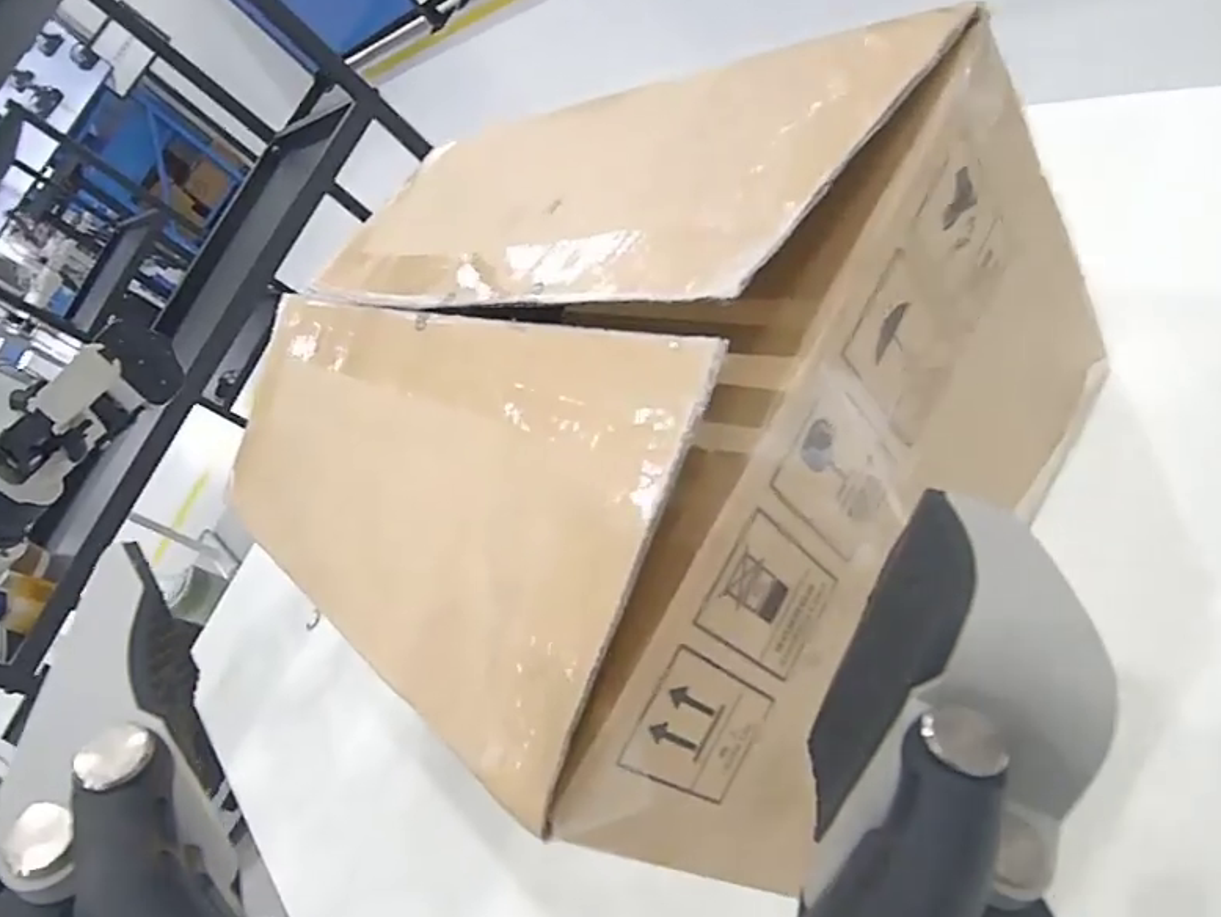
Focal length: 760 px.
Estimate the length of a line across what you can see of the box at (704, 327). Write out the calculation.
True span ≈ 23.7 cm
Opposite edges: (449, 745), (892, 22)
Span in the image = √((892 − 449)² + (745 − 22)²) = 848 px
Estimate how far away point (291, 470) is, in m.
0.345
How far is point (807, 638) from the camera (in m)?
0.213
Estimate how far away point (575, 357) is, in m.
0.208
